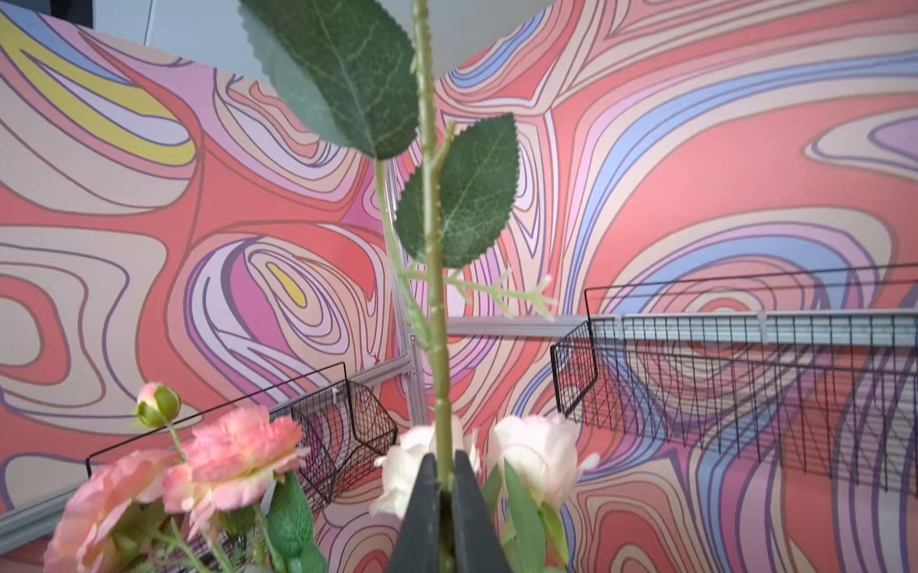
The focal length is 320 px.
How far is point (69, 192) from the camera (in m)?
0.413
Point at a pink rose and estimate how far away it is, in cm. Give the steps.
Location: (244, 450)
Edge pixels: (207, 426), (253, 503)
Apparent size = √((253 − 207)² + (503 − 426)²) = 90 px
Real size ≈ 5.1 cm
Depth = focal length × real size ÷ apparent size = 320 × 5.1 ÷ 90 = 18.1 cm
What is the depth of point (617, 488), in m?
0.541
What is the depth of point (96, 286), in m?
0.426
